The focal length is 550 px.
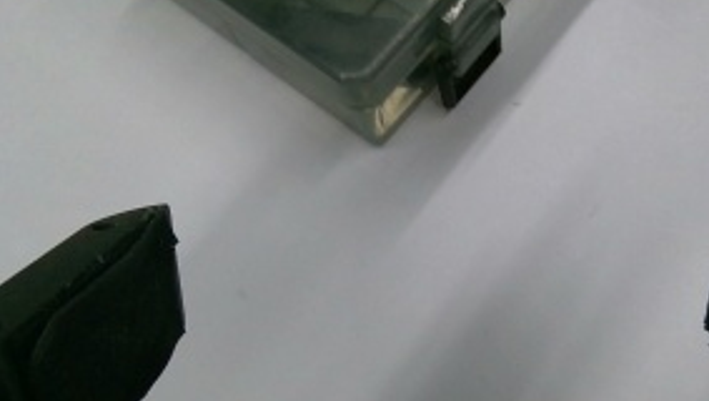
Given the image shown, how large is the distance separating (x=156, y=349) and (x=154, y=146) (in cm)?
12.5

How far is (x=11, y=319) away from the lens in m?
0.062

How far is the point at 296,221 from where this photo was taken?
17.8cm

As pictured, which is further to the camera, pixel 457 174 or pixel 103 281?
pixel 457 174

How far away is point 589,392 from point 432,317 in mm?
49

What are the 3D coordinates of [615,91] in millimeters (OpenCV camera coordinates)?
(86, -36, 173)

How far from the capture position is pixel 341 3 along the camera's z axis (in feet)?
0.488

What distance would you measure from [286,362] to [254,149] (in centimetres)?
7.2

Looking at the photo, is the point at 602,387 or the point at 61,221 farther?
the point at 61,221

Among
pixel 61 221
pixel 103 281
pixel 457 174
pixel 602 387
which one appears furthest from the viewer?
pixel 61 221

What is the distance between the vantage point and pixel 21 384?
0.198ft

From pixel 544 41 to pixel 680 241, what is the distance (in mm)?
80

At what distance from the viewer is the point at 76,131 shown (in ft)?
0.673

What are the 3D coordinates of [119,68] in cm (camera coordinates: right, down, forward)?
(-8.6, -4.8, 21.1)

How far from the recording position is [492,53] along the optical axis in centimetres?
17.4

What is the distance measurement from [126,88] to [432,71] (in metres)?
0.114

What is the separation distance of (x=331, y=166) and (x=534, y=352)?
8.6 cm

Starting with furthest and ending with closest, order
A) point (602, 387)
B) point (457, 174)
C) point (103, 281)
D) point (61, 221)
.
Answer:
1. point (61, 221)
2. point (457, 174)
3. point (602, 387)
4. point (103, 281)

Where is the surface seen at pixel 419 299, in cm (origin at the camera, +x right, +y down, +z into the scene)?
(2.0, 3.0, 16.3)

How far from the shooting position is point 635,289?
0.498 feet

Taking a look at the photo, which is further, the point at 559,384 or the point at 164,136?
the point at 164,136

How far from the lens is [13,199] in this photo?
0.200 meters

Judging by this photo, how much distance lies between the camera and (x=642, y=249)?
6.10 inches
